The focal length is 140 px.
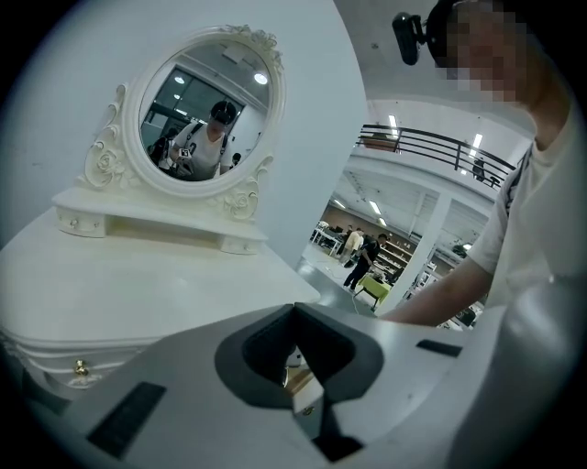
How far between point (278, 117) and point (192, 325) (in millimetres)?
720

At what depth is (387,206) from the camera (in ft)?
11.842

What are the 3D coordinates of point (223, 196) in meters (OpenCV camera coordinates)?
(-0.268, -0.151, 0.502)

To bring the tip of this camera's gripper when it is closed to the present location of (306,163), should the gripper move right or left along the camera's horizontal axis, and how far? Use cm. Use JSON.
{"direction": "right", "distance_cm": 7.4}

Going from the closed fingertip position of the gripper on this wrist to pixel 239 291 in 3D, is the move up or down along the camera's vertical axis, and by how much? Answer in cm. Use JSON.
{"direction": "down", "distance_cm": 9.9}

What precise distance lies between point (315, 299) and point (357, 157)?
3255 mm

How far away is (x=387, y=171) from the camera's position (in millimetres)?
2244

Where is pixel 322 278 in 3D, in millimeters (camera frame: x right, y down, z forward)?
(697, 986, 3043)

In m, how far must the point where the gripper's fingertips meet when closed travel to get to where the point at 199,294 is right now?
0.282

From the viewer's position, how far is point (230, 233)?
0.462 m

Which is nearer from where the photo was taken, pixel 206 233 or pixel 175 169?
pixel 175 169

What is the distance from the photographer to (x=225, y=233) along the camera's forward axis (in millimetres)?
446

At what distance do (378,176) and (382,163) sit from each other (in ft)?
1.153

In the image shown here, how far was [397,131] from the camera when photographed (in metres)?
2.290

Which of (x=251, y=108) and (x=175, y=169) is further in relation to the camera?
(x=251, y=108)

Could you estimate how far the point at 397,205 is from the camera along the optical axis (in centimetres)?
331.8

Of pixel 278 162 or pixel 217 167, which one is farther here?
pixel 278 162

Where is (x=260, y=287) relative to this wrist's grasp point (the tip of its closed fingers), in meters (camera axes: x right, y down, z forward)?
(-0.104, 0.106, 0.292)

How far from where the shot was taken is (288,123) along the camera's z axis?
20.42 inches

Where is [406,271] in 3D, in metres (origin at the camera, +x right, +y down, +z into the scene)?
(1.881, 0.602, 1.851)

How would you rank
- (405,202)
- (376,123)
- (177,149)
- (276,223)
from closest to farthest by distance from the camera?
1. (177,149)
2. (276,223)
3. (405,202)
4. (376,123)

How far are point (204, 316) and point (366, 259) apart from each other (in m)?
3.162

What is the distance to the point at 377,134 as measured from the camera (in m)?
2.547

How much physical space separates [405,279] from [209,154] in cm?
277.3

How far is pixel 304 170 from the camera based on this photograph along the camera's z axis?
2.373ft

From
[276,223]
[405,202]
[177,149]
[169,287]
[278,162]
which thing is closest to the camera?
[169,287]

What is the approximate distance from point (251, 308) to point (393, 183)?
356.2 centimetres
